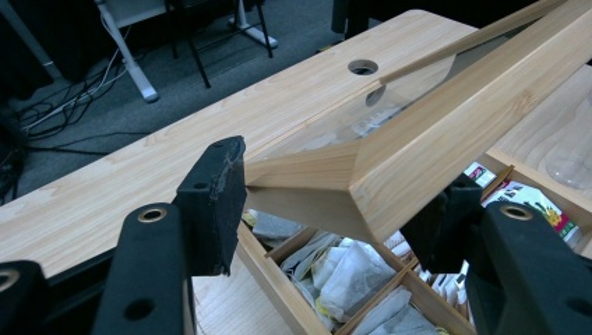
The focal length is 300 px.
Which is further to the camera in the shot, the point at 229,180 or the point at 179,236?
the point at 229,180

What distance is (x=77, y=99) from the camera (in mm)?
1627

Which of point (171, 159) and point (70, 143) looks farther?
point (70, 143)

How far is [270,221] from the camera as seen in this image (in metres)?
0.245

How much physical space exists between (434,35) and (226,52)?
157.5 cm

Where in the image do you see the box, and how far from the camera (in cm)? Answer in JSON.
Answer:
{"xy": [279, 286], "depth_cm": 20.0}

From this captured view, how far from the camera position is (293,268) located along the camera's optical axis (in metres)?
0.217

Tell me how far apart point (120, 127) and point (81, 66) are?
652 mm

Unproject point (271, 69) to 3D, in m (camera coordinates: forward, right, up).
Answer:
(1.744, -0.133, 0.565)

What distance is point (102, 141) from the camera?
140.4 cm

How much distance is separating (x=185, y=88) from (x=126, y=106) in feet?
1.028

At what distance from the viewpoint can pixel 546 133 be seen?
1.257 ft

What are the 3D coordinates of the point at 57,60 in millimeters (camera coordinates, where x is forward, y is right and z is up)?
(1669, -1319, 593)

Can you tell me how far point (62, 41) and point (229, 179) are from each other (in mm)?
2121

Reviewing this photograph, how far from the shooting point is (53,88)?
172.9 cm

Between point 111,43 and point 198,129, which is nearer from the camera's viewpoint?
point 198,129

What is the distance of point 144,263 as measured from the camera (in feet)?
0.194

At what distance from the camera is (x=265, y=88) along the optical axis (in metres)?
0.479
